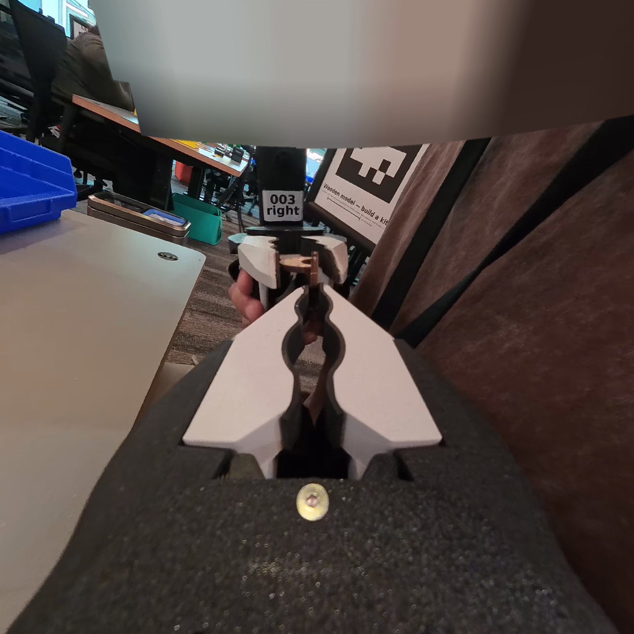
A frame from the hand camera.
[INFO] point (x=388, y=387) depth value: 78 millimetres
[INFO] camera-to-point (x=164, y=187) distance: 1524 millimetres
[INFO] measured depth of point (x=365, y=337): 98 millimetres
